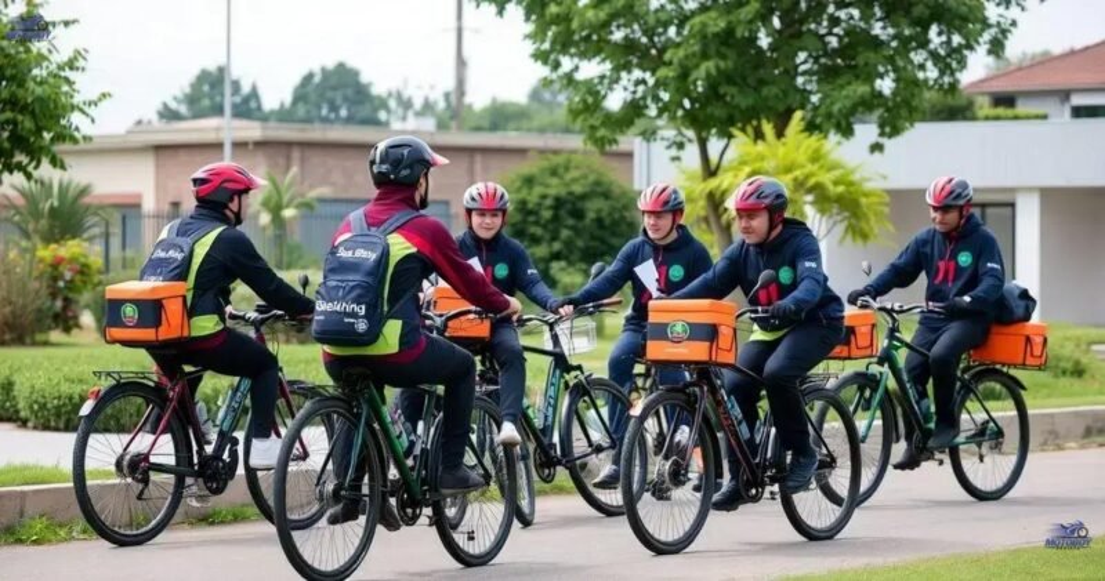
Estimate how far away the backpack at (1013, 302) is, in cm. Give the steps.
Edge pixels: (1013, 280), (1013, 323)
Actual size ≈ 26.9 cm
Size in the image = 323 - 280 = 43 px
Focal length ≈ 2020 px
Distance from the camera = focal length · actual size / size in the image = 2020 · 26.9 / 43 = 1263.7 cm
